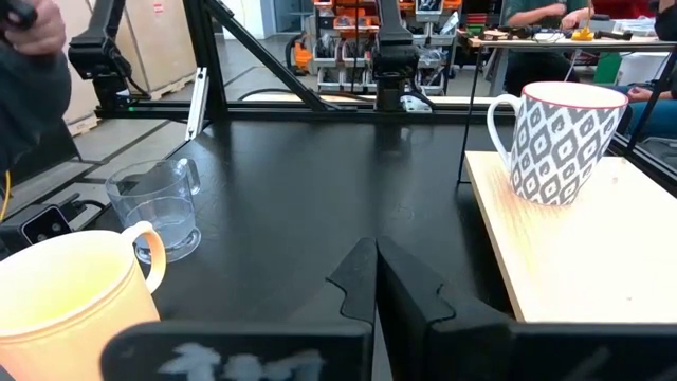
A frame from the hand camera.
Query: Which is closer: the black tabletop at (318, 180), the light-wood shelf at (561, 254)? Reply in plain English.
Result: The light-wood shelf, I think.
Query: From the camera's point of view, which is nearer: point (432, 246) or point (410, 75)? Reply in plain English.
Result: Point (432, 246) is closer.
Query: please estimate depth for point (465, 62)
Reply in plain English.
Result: It's roughly 308 cm from the lens.
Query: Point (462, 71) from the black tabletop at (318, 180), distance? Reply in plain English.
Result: The distance is about 309 cm.
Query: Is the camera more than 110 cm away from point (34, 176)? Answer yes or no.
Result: yes
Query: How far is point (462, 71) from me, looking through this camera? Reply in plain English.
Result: Estimated at 314 cm.
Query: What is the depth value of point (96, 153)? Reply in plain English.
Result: It's roughly 232 cm from the lens.
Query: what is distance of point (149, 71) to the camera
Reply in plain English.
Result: Looks like 305 cm.
